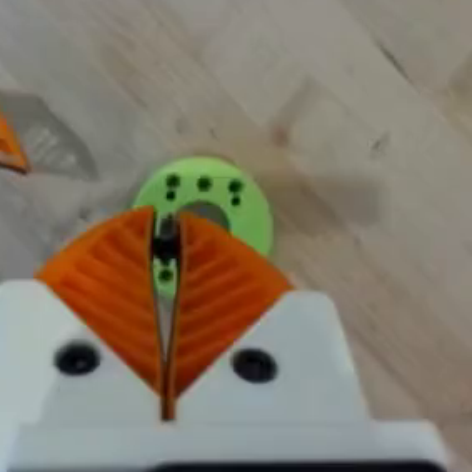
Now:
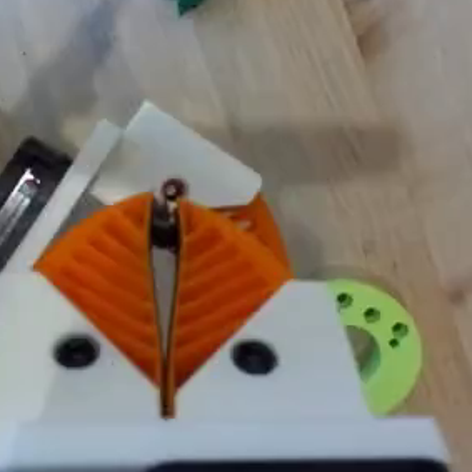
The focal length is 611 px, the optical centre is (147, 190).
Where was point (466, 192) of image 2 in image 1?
[244, 37]
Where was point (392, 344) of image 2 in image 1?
[235, 203]
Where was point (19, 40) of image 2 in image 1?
out of view
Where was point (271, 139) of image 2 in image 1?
[48, 62]
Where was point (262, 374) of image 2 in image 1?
on the gripper
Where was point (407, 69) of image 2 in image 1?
out of view
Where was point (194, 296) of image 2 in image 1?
on the gripper
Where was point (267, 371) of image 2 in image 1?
on the gripper
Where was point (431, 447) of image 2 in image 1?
on the gripper
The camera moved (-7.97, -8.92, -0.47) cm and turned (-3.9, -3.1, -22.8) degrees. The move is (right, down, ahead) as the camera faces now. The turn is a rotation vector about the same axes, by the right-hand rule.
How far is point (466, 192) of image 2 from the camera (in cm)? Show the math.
Match in image 1: (244, 37)
Lens distortion: small
Without the rotation = (244, 37) rotated by (3.9, 3.1, 22.8) degrees = (341, 49)
Disparity in y = 49 - 192 = -143 px
Pixels from centre = 49 - 190 = -141 px
Depth = (focal length * move down - pixels from centre * move ahead) / disparity = (611 * (-8.92) - (-141) * (-0.47)) / (-143) = (-5450.12 - 66.27) / (-143) = -5516.39 / (-143) = 38.6 cm
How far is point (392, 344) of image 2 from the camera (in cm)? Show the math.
Match in image 1: (235, 203)
Lens distortion: small
Without the rotation = (235, 203) rotated by (3.9, 3.1, 22.8) degrees = (264, 202)
Disparity in y = 202 - 344 = -142 px
Pixels from centre = 202 - 190 = 12 px
Depth = (focal length * move down - pixels from centre * move ahead) / disparity = (611 * (-8.92) - 12 * (-0.47)) / (-142) = (-5450.12 - (-5.64)) / (-142) = -5444.48 / (-142) = 38.3 cm
